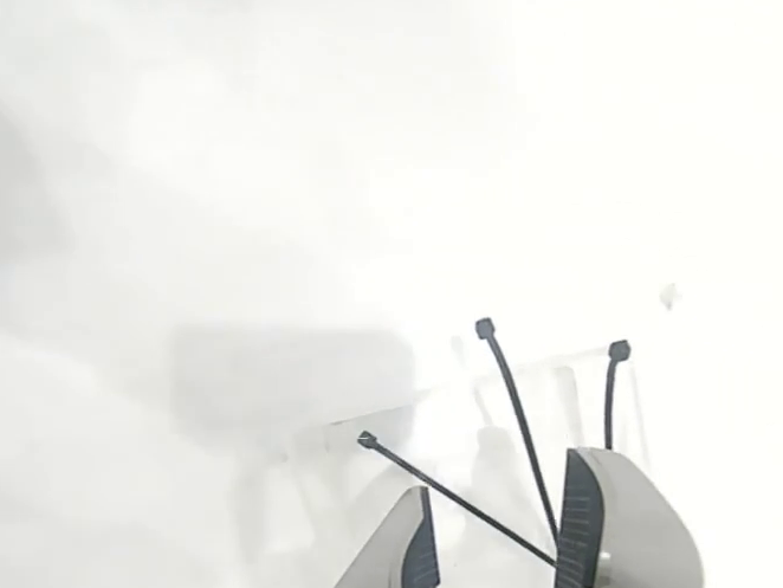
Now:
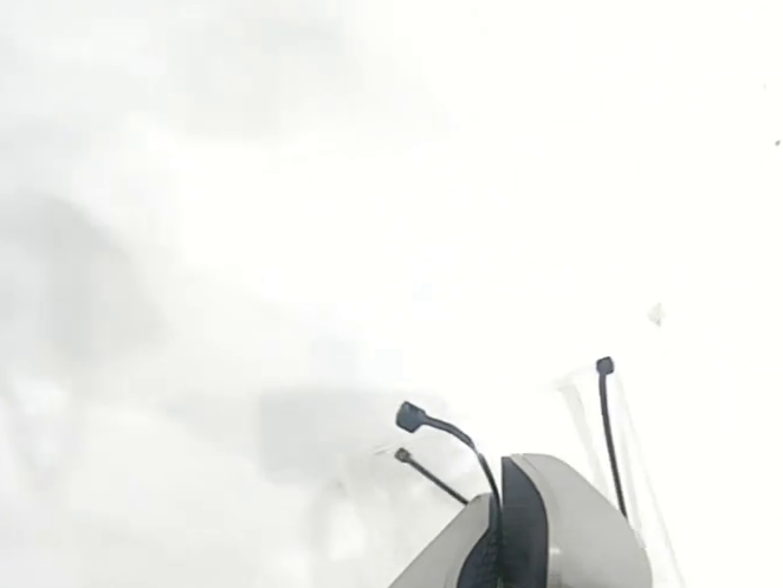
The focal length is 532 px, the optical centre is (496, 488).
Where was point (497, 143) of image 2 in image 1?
[510, 55]
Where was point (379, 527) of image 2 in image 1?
[328, 510]
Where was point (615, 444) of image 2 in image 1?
[609, 438]
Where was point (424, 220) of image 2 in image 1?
[411, 141]
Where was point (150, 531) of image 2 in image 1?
[36, 493]
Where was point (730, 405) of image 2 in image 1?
[739, 407]
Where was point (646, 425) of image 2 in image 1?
[645, 420]
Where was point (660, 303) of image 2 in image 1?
[678, 281]
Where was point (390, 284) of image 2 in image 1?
[364, 218]
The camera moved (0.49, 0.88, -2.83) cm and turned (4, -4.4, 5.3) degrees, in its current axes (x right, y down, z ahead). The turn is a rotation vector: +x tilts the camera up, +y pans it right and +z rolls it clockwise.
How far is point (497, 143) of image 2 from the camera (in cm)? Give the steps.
Same point in image 1: (510, 55)
Lens distortion: small
Corrected for the turn = (510, 55) rotated by (-4, 4.4, -5.3) degrees = (513, 111)
Shift in y = 111 - 143 = -32 px
Pixels from centre = 111 - 488 = -377 px
Depth = (focal length * move down - pixels from centre * move ahead) / shift = (532 * 0.88 - (-377) * (-2.83)) / (-32) = (468.16 - 1066.91) / (-32) = -598.75 / (-32) = 18.7 cm
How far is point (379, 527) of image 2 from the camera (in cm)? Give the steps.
Same point in image 1: (328, 510)
Lens distortion: small
Corrected for the turn = (328, 510) rotated by (-4, 4.4, -5.3) degrees = (375, 560)
Shift in y = 560 - 527 = 33 px
Pixels from centre = 560 - 488 = 72 px
Depth = (focal length * move down - pixels from centre * move ahead) / shift = (532 * 0.88 - 72 * (-2.83)) / 33 = (468.16 - (-203.76)) / 33 = 671.92 / 33 = 20.4 cm
